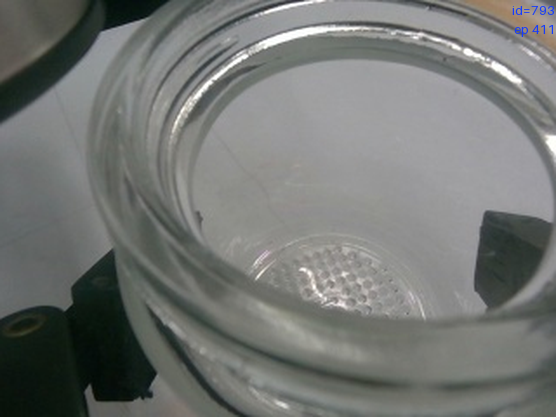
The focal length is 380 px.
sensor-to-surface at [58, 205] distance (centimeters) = 25.7
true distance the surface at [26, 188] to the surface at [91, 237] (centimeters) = 7.3
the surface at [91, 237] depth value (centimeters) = 23.8
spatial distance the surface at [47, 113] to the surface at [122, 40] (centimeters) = 12.0
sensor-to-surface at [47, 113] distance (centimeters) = 32.3
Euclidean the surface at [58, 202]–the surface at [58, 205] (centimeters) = 0.3
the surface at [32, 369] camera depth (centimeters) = 5.6
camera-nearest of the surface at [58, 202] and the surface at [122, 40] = surface at [58, 202]
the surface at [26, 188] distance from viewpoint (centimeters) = 27.0
